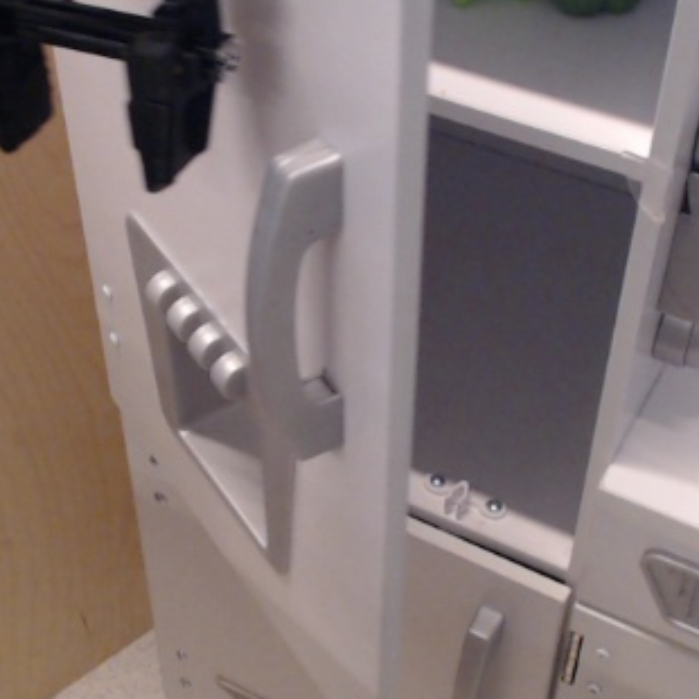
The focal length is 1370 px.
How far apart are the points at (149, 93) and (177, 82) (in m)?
0.008
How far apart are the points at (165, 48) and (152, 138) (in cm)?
3.2
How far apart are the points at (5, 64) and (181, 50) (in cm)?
7.0
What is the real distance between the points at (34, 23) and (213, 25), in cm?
6.0
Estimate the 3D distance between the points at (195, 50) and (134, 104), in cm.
2.5
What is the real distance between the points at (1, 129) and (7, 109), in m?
0.007
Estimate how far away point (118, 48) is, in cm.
39.3
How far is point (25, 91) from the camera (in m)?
0.435
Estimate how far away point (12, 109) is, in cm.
43.1
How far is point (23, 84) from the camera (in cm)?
43.2
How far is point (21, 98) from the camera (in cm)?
43.3
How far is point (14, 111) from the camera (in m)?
0.432
